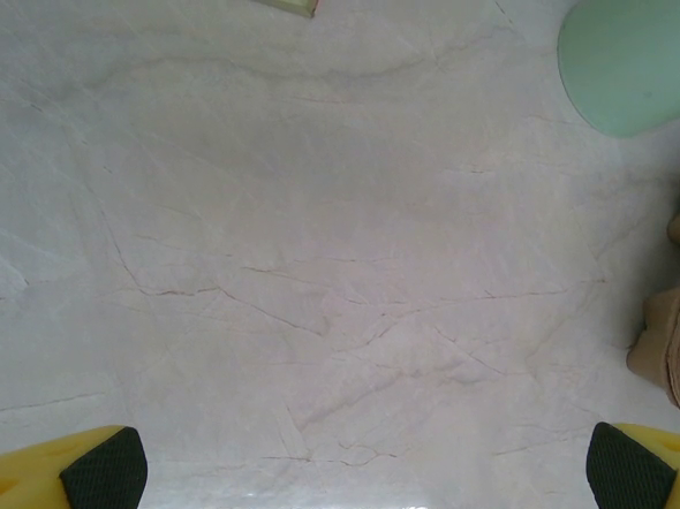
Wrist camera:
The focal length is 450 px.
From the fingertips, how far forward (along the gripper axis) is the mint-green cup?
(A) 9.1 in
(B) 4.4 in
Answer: A
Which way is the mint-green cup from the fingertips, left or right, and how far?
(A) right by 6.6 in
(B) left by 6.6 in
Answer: A
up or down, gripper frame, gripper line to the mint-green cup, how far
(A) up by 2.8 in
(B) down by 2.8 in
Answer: A
